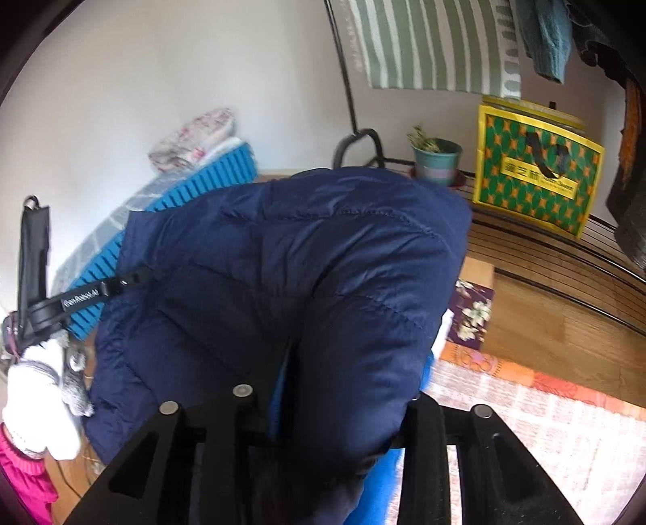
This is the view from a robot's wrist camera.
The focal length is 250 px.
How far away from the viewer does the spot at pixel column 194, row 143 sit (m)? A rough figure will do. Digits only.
1.2
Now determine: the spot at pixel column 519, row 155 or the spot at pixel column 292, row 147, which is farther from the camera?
spot at pixel column 292, row 147
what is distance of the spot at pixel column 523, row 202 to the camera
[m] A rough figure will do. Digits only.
0.4
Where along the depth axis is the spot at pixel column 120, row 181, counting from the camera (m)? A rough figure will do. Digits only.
1.5
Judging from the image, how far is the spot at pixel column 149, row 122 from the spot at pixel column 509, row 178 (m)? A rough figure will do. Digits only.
2.5
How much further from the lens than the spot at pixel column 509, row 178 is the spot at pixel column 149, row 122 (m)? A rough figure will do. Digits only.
1.0
